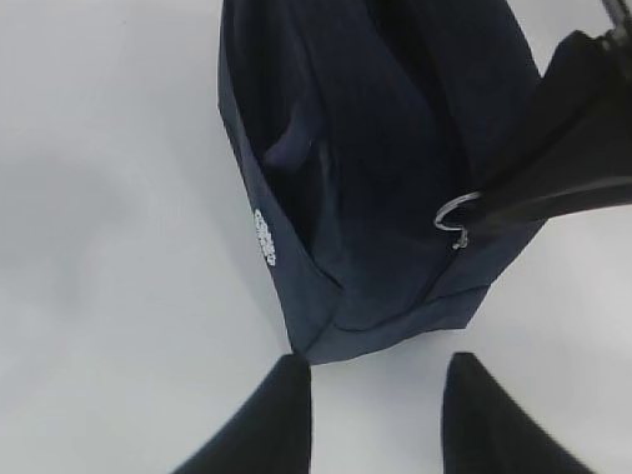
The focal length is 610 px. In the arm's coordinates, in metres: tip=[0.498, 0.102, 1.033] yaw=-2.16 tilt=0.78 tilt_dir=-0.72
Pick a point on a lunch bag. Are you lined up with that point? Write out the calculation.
Lunch bag: at (355, 144)
Spot straight below the gripper: (310, 465)
Error right in the image ≈ 0.003 m
Error up in the image ≈ 0.110 m
Image right, in the arm's axes = (cos(yaw), sin(yaw)) = (cos(-2.16), sin(-2.16)) = (-0.556, -0.831)
Image up, in the arm's axes = (-sin(yaw), cos(yaw)) = (0.831, -0.556)
Move = error right × image right + error up × image up = 0.003 × (-0.556, -0.831) + 0.110 × (0.831, -0.556) = (0.090, -0.064) m
Goal = tip + move = (0.498, 0.102) + (0.090, -0.064) = (0.588, 0.038) m
Length of the move = √(0.090² + (-0.064)²) = 0.110 m
Lined up (within 0.02 m)? 0.110 ≥ 0.02, so no
